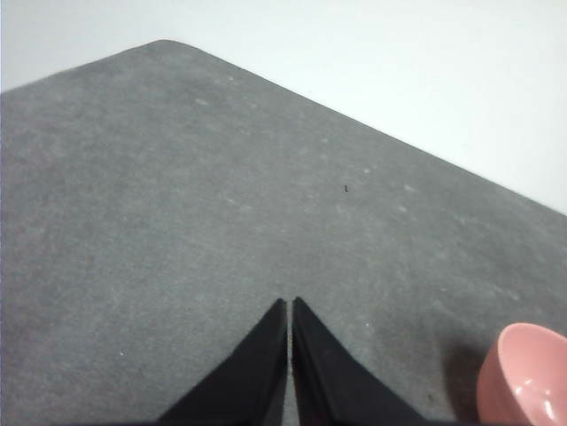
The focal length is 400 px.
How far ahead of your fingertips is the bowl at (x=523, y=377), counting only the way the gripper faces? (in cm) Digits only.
12.7
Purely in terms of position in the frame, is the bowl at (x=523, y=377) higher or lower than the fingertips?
lower
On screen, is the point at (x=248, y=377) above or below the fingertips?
below
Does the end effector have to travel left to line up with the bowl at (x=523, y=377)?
no
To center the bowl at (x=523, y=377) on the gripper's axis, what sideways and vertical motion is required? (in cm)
right 16.7, then down 14.2
